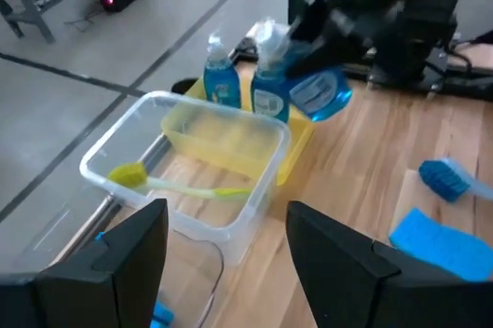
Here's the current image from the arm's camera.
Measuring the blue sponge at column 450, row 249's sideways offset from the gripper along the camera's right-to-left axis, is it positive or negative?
Negative
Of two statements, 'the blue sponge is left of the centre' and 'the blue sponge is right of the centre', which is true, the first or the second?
The second
